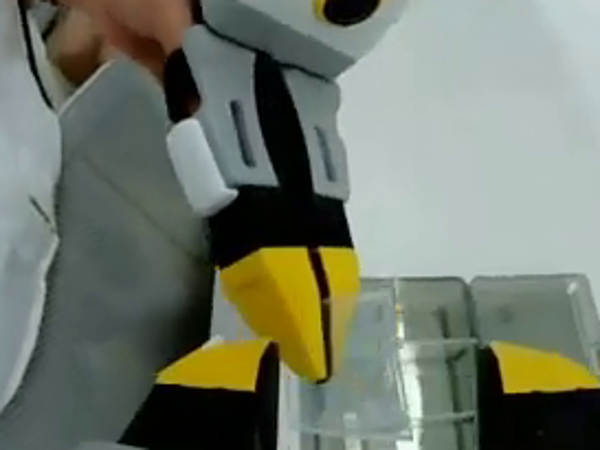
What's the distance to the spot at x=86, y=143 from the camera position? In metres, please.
0.306m
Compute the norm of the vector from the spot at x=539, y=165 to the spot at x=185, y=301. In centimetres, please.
38.6cm
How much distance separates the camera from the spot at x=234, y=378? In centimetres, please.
9.4cm
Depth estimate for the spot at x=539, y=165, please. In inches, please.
17.9in
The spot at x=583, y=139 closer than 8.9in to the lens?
no
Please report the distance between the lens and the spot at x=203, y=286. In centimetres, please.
41.6cm
